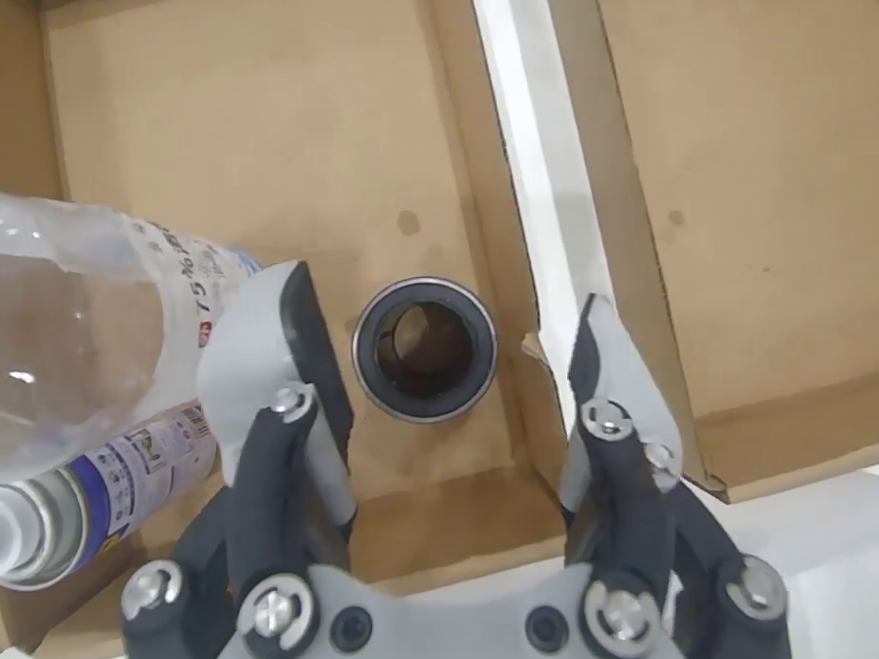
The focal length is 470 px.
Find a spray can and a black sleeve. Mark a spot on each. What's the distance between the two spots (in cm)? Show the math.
Spray can: at (19, 533), depth ≈ 11.9 cm
Black sleeve: at (422, 350), depth ≈ 23.0 cm
Offset across the image ≈ 11.2 cm
Depth offset = 23.0 − 11.9 = 11.1 cm
Total distance = √(offset across the image² + depth offset²) = √(11.2² + 11.1²) = 15.8 cm
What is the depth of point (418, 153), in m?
0.234
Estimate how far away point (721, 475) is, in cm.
18.0
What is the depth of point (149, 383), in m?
0.111
